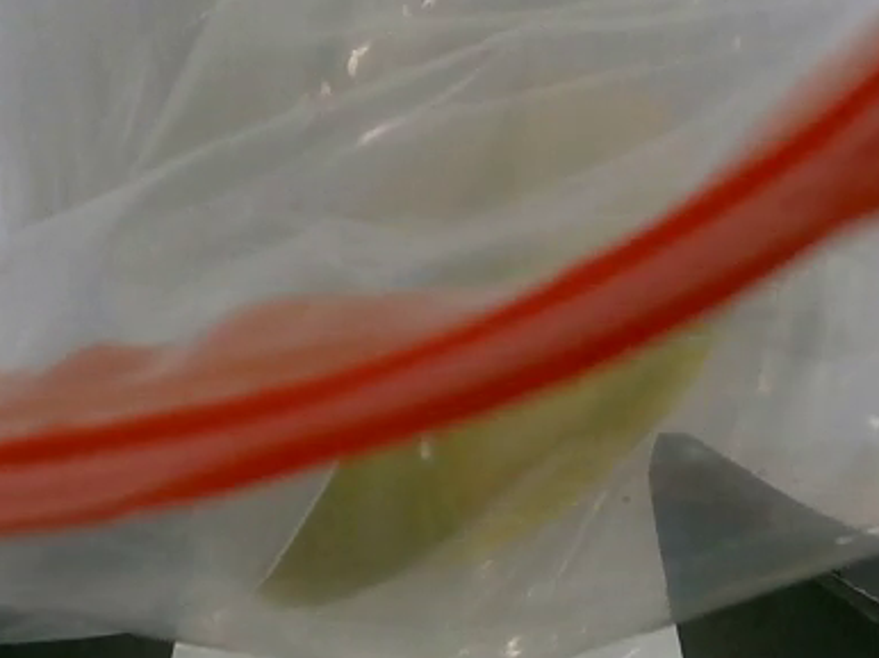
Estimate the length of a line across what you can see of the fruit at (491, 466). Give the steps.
True size ≈ 2.4 cm
Edge pixels: (474, 421), (518, 536)
Size in pixels = √((518 - 474)² + (536 - 421)²) = 123 px
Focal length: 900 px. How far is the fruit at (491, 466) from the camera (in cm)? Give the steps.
Distance from the camera = focal length × true size / size in pixels = 900 × 2.4 / 123 = 17.6 cm
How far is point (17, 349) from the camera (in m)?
0.168
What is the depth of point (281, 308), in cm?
16.8
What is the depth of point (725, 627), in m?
0.114
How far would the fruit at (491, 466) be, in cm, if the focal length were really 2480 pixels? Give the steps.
Distance from the camera = focal length × true size / size in pixels = 2480 × 2.4 / 123 = 48.4 cm
